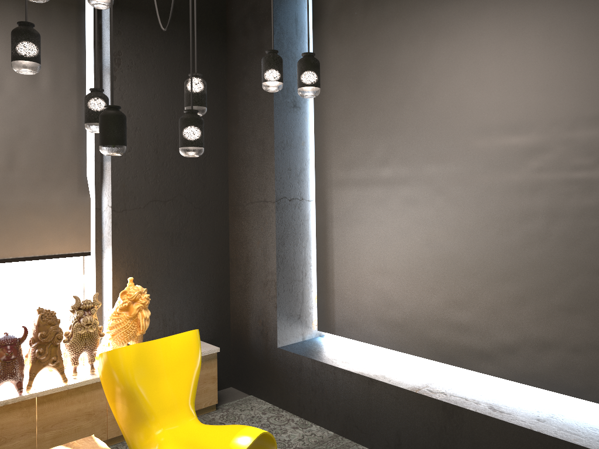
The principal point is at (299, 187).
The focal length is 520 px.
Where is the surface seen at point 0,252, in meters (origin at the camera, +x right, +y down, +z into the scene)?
(-2.16, 0.47, 3.75)

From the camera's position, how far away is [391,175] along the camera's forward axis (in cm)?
395

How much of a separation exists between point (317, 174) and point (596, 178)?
2239 millimetres

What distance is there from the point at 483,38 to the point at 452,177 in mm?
937

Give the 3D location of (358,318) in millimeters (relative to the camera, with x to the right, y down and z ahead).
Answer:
(481, 1064, 4188)

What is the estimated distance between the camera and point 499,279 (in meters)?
3.31

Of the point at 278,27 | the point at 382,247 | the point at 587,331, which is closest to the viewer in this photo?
the point at 587,331

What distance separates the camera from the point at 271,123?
435 centimetres

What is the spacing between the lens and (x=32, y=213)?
153 inches

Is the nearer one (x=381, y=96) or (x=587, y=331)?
(x=587, y=331)

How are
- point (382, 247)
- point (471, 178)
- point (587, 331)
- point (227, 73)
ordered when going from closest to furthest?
point (587, 331), point (471, 178), point (382, 247), point (227, 73)

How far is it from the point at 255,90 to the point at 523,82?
221 centimetres

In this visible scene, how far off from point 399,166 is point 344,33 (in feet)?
4.12

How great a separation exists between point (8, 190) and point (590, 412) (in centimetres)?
407

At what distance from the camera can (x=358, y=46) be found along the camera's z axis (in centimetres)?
420

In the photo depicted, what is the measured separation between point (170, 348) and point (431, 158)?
85.7 inches

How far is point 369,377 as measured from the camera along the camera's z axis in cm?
355

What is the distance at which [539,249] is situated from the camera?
3.12 metres

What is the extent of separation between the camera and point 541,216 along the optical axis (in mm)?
3109

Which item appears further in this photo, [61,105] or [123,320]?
[61,105]

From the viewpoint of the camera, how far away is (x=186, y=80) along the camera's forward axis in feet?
9.34

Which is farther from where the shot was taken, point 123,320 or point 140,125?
point 140,125

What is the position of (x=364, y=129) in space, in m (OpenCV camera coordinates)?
(0.52, -0.46, 4.15)
